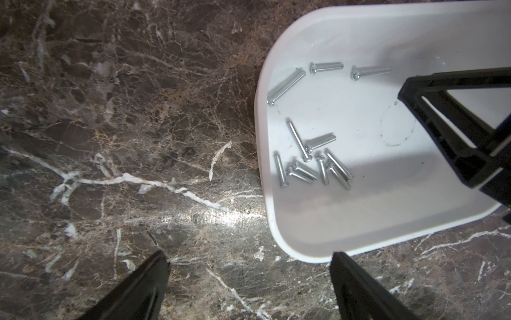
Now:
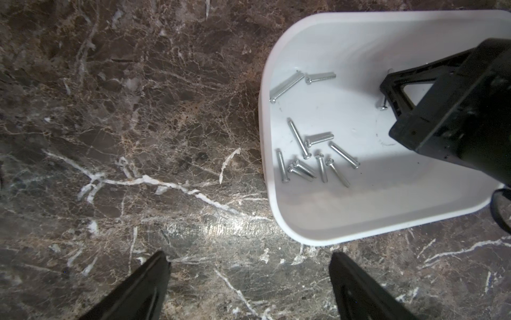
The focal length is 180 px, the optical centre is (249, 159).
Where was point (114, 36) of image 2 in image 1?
[77, 10]
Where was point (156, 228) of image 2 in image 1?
[142, 229]
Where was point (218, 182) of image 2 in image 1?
[208, 178]
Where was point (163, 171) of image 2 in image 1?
[146, 169]
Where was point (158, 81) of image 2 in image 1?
[134, 65]
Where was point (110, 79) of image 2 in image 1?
[76, 62]
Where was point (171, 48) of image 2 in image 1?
[148, 26]
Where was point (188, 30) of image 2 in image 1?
[166, 3]
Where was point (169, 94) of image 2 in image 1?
[148, 81]
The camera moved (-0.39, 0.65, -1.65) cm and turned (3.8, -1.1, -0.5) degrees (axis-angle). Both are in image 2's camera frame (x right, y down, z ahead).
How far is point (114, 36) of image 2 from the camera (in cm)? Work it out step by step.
Match in image 1: (77, 10)
Lens distortion: small, but non-square pixels can throw off triangulation
Estimated depth ~ 15.0 cm
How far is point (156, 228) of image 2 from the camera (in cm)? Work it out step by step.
Match in image 1: (142, 229)
Lens distortion: small
Without the rotation = (142, 229) rotated by (-3.8, 1.1, 0.5) degrees = (143, 241)
Disparity in x = 143 - 156 = -13 px
Pixels from centre = 143 - 249 = -106 px
Depth = (focal length * move right - pixels from centre * move ahead) / disparity = (180 * (-0.39) - (-106) * (-1.65)) / (-13) = (-70.2 - 174.9) / (-13) = -245.1 / (-13) = 18.9 cm
